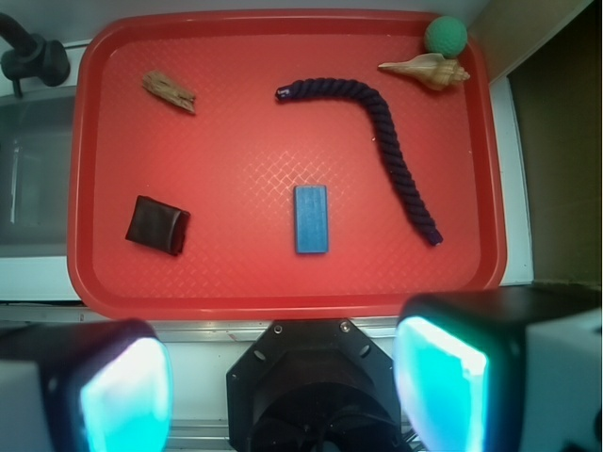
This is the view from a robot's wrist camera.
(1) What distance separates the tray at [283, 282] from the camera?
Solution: 28.8 cm.
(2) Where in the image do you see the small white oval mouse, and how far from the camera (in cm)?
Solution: Not in this picture.
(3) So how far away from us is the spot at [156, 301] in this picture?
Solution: 28.3 cm.
